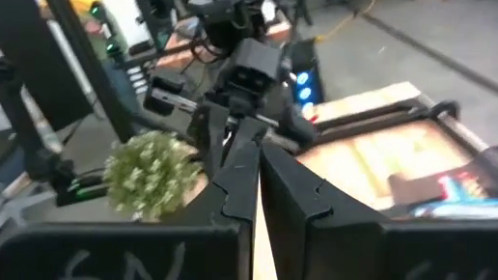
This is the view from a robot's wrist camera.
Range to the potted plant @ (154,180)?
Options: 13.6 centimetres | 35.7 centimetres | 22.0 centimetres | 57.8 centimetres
57.8 centimetres
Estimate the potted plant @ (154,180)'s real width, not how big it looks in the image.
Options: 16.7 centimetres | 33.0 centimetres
16.7 centimetres
